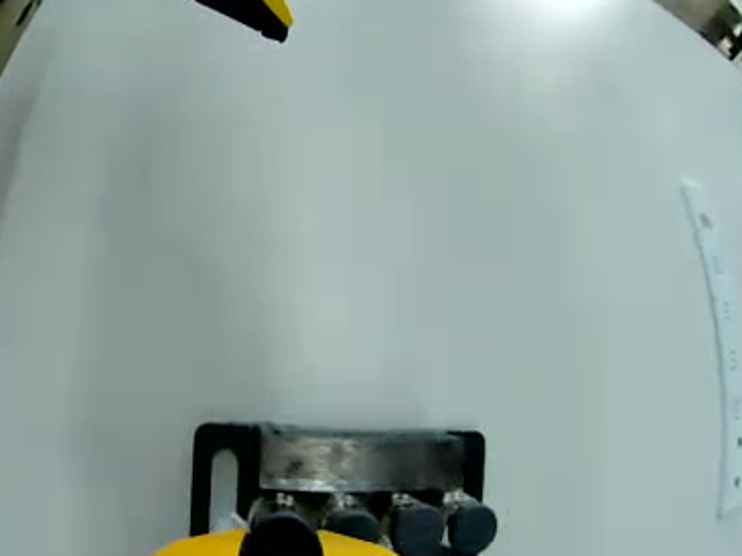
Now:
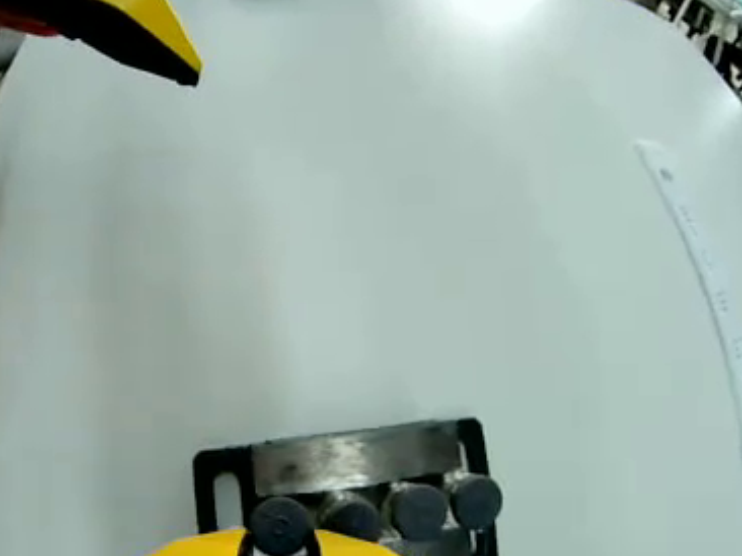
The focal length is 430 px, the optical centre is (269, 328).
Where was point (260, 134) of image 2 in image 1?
[310, 99]
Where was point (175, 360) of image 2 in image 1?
[189, 326]
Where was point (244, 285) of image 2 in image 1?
[272, 258]
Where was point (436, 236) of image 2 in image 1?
[474, 241]
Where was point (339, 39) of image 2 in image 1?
[405, 13]
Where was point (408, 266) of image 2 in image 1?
[441, 267]
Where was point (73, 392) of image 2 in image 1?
[79, 344]
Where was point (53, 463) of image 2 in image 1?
[50, 415]
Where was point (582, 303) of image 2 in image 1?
[601, 336]
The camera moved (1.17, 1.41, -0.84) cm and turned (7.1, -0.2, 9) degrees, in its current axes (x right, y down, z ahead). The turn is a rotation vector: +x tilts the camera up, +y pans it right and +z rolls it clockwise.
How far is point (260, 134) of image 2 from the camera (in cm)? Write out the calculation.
In image 1: (310, 99)
Lens distortion: too large to triangulate
Depth ≈ 25.7 cm
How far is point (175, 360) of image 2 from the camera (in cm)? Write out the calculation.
In image 1: (189, 326)
Lens distortion: small
Without the rotation = (189, 326) rotated by (-7.1, 0.2, -9) degrees = (195, 392)
Shift in y = 392 − 360 = 32 px
Pixels from centre = 392 − 328 = 64 px
Depth = (focal length × move down − pixels from centre × move ahead) ÷ shift = (430 × 1.41 − 64 × (-0.84)) ÷ 32 = (606.3 − (-53.76)) ÷ 32 = 660.06 ÷ 32 = 20.6 cm
